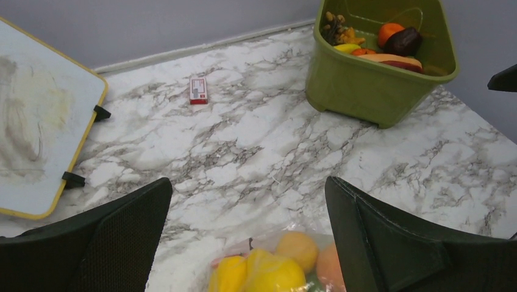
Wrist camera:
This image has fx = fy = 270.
[request] what's the forward distance to the bag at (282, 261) from the fingertips along the tool axis
[reply] 0.5 inches.
[request] Estimate the left/right move needed to align the gripper with the bag.
[reply] 1.3 inches right.
